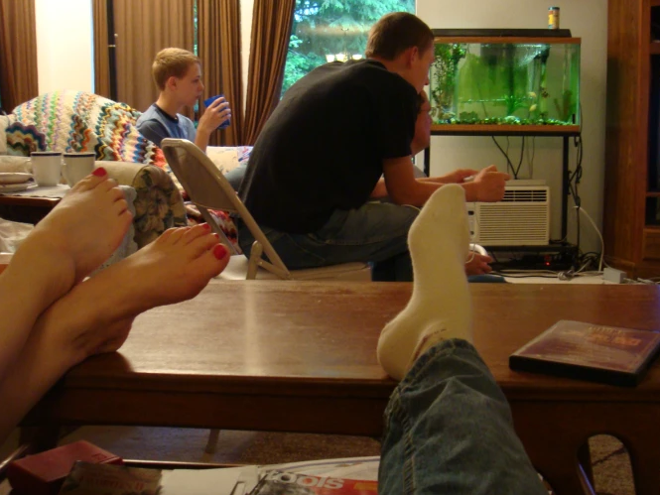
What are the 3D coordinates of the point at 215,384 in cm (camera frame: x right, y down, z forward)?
(-13, 15, 84)

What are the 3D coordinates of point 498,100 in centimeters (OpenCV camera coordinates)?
(104, -91, 471)

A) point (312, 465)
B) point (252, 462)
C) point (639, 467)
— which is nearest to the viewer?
point (639, 467)

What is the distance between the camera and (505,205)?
4.34 m

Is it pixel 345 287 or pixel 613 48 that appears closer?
pixel 345 287

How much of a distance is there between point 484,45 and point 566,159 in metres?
0.83

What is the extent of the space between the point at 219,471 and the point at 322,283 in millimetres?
401

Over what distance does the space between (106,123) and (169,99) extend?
365 mm

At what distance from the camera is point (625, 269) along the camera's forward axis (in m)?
4.15

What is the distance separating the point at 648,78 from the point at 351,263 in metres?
2.65

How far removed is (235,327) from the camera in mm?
1039

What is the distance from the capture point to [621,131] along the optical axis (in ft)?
13.9

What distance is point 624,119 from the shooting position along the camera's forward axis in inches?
165

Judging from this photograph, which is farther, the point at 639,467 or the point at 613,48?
the point at 613,48

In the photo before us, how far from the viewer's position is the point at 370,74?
2.07m

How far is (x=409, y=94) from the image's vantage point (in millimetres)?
2073

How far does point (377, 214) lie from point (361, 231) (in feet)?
0.21

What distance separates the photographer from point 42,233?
101 centimetres

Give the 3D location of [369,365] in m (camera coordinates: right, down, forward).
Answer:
(0.05, 0.14, 0.87)

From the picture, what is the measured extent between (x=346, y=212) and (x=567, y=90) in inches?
116

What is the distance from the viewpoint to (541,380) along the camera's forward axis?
0.82m

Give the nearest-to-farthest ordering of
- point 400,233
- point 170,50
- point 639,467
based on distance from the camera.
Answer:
1. point 639,467
2. point 400,233
3. point 170,50

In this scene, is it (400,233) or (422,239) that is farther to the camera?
(400,233)
